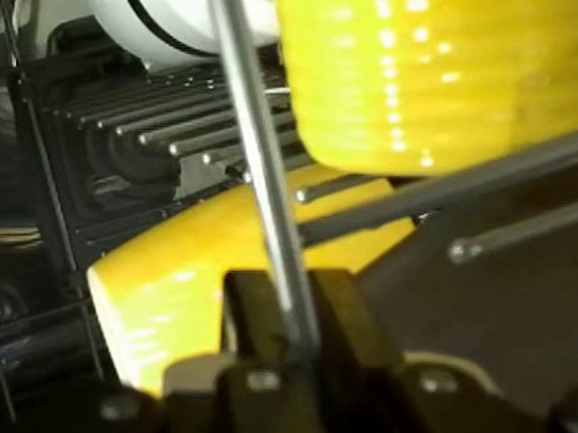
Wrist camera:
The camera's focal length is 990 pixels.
Q1. How far from the point at 347,326 is the point at 410,84 in centimeters? Tell me briefly.
A1. Around 6.9 cm, point to point.

Q2. Not the pixel distance, the real one: how far is the point at 253,413 from the point at 358,297 in centimeters? Tell me briefly.
A2. My estimate is 4.5 cm.

Q3. Find the real distance, not the image one, between the point at 477,355 and the point at 523,264. [centimeters] Tell me briefly.
A3. It's about 2.2 cm.

Q4. Estimate the distance between the camera and the point at 332,107. [centimeters] Tell me briefly.
A4. I'd estimate 21.4 cm.

